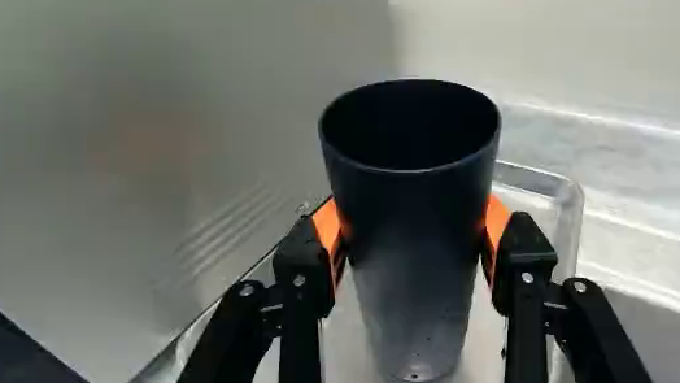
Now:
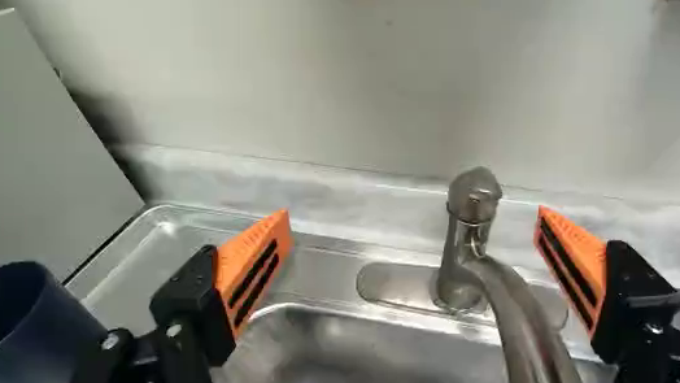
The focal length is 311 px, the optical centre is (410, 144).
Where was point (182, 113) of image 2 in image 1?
[469, 31]
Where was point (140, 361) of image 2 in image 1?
on the gripper
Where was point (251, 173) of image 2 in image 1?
[536, 111]
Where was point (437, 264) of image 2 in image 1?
out of view
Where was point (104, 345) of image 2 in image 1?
on the gripper
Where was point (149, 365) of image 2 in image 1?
on the gripper
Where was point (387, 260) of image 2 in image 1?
out of view
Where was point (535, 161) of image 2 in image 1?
out of view
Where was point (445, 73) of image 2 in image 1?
out of view
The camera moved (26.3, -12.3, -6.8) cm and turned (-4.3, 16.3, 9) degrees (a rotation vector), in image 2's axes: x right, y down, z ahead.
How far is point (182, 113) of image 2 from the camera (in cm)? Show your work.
Same point in image 1: (469, 31)
Lens distortion: small
Without the rotation = (469, 31) rotated by (4.3, -16.3, -9) degrees = (360, 3)
Disparity in x = 360 - 182 = 178 px
Pixels from centre = 360 - 410 = -50 px
Depth = (focal length · move right - pixels from centre · move ahead) / disparity = (311 · 26.3 - (-50) · (-6.8)) / 178 = (8179.3 - 340) / 178 = 7839.3 / 178 = 44.0 cm
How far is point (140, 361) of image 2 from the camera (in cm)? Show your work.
Same point in image 1: it moves with the camera, so can't triangulate
Depth by eye ≈ 10.0 cm
